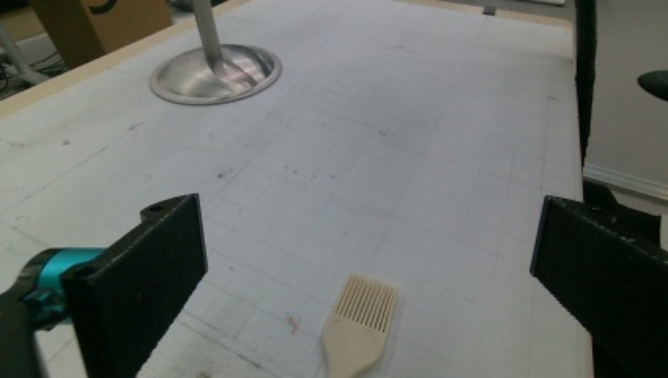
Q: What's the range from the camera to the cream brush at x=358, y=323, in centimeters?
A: I'd say 18.1 centimeters.
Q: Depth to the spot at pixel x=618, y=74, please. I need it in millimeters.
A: It's about 1742 millimeters away.
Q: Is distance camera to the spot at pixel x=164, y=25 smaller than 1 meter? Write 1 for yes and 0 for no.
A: 0
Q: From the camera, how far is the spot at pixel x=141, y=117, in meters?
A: I'd estimate 0.331 meters.
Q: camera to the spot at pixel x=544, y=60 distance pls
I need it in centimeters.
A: 43.0 centimeters, roughly.
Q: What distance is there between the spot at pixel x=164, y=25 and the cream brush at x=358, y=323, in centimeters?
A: roughly 208.6 centimeters
